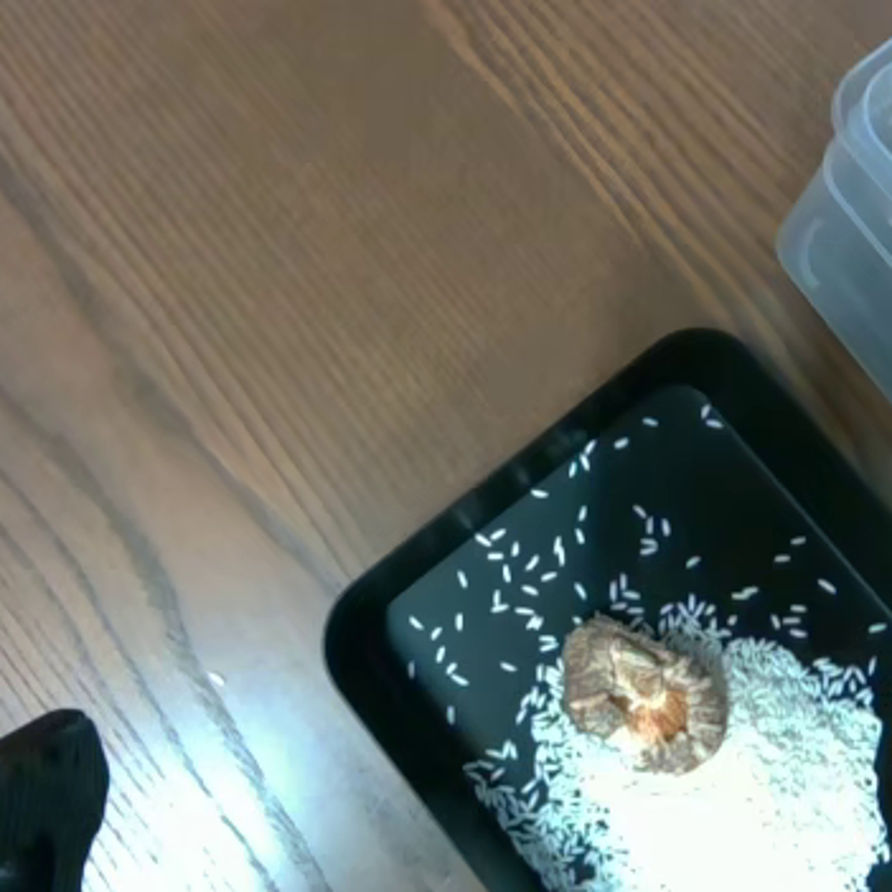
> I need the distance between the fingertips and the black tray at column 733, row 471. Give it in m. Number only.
0.25
